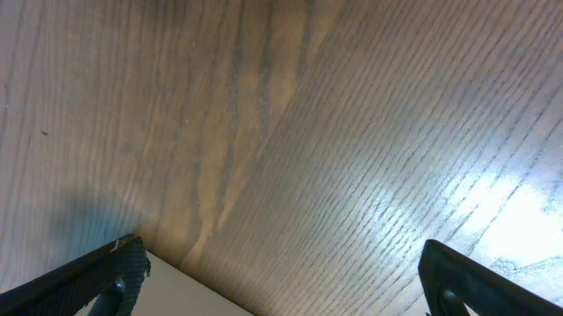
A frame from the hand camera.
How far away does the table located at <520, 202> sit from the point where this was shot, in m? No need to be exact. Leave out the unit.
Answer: 0.18
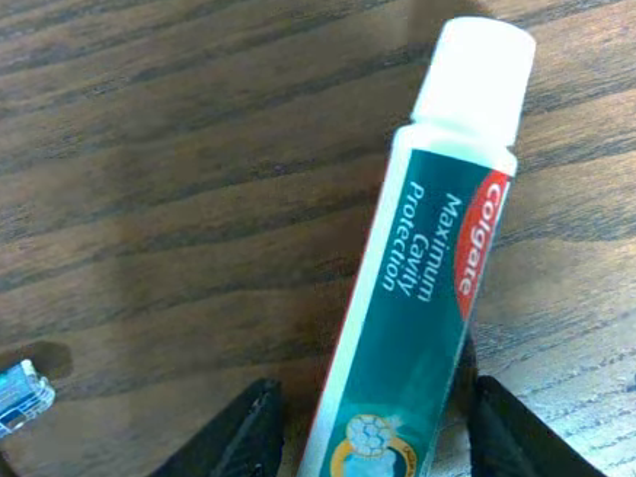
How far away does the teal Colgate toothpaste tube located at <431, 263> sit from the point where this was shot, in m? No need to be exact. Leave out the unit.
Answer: 0.08
